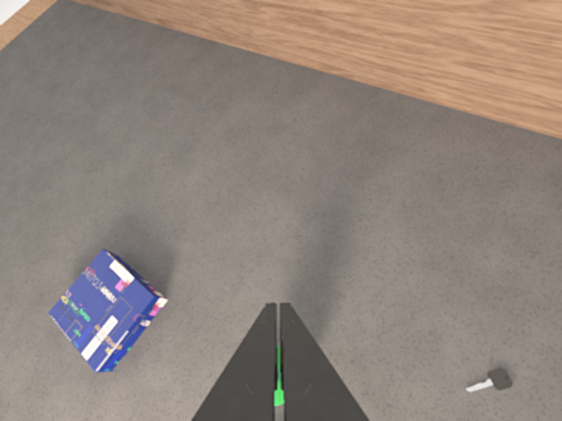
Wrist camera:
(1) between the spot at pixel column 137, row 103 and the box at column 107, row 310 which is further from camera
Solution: The spot at pixel column 137, row 103.
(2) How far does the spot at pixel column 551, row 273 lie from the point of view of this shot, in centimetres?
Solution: Approximately 39.0 cm.
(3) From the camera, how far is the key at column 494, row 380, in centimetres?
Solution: Approximately 35.6 cm.
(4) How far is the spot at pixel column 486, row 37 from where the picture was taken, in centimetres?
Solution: Approximately 40.5 cm.
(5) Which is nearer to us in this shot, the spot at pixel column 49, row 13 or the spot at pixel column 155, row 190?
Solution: The spot at pixel column 155, row 190.
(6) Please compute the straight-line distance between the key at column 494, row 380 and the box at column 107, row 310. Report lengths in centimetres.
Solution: Approximately 52.5 cm.
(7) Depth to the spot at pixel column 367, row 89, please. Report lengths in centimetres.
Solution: Approximately 58.9 cm.
